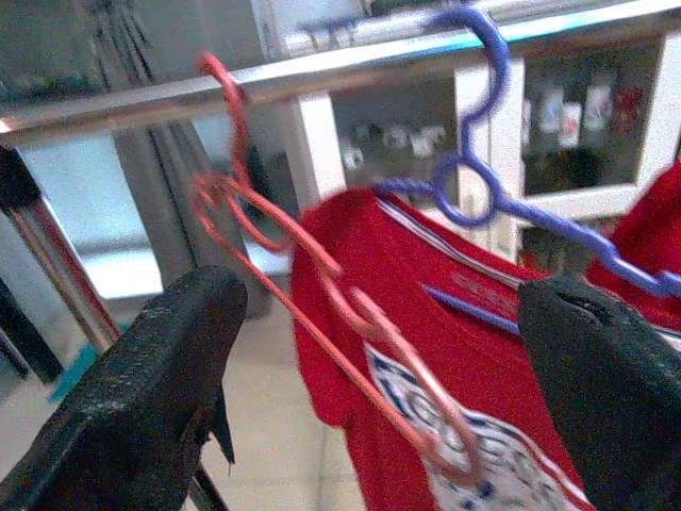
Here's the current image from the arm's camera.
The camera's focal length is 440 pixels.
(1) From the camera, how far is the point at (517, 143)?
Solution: 82.8cm
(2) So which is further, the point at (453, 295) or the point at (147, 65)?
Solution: The point at (147, 65)
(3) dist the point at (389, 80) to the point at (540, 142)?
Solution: 80.7cm
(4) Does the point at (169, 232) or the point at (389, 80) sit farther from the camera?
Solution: The point at (169, 232)
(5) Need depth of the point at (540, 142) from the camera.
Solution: 89.1cm
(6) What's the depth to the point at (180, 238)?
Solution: 115.1cm
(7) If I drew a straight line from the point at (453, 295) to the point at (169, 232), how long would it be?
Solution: 100.3cm
